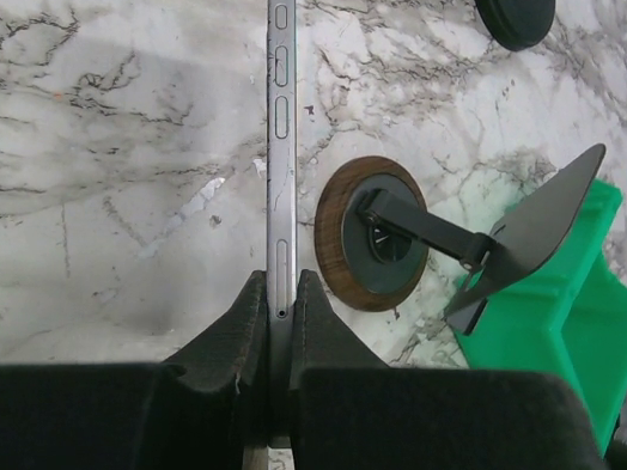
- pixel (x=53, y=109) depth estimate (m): 0.179
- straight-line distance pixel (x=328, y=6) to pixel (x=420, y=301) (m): 0.194
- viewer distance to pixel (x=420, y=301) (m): 0.316
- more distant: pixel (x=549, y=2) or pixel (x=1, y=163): pixel (x=549, y=2)
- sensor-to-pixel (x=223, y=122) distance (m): 0.225
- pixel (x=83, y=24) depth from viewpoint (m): 0.185
